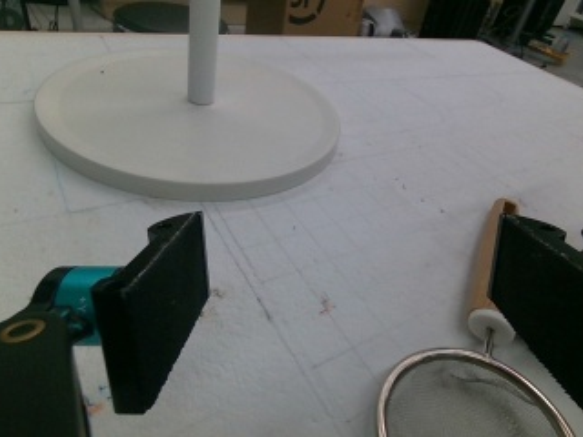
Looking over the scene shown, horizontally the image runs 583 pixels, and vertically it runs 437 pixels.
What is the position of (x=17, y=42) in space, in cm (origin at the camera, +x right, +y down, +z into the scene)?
(-23.2, -14.9, 34.6)

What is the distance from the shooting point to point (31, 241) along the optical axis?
0.619 feet

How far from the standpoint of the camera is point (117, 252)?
0.628ft

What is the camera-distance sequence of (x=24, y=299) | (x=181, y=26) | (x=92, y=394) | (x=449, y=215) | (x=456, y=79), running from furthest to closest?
1. (x=181, y=26)
2. (x=456, y=79)
3. (x=449, y=215)
4. (x=24, y=299)
5. (x=92, y=394)

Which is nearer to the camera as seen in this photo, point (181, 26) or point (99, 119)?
point (99, 119)

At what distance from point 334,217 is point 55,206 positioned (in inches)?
5.87

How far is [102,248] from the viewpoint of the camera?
0.630 feet

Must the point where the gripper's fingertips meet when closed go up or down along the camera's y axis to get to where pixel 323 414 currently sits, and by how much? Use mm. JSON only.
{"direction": "down", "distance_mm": 66}

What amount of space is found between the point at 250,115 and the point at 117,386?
247mm

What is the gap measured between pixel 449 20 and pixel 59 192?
301.3 cm

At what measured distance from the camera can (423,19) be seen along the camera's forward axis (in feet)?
8.97

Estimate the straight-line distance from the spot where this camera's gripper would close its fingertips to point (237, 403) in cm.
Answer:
7.8

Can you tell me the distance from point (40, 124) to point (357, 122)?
230 mm

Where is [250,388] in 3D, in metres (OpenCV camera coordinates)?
(-0.015, 0.065, 0.151)

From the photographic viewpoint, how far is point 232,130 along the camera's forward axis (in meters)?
0.27

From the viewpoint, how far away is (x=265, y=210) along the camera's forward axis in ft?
0.76

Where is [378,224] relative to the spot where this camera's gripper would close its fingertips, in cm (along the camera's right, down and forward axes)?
(3.7, -0.4, 12.5)

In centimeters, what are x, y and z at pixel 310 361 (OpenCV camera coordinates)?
(0.8, 5.9, 16.3)

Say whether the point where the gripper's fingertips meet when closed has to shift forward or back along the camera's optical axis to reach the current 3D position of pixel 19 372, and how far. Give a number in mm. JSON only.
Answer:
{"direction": "back", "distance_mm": 60}

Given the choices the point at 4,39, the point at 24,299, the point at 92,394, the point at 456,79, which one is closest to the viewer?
the point at 92,394

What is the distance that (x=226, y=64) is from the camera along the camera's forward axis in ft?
1.17

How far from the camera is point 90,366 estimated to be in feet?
0.46

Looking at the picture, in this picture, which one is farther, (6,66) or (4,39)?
(4,39)

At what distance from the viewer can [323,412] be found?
0.15m

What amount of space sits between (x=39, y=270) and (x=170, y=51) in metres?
0.25

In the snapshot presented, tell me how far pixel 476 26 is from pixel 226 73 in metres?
3.00
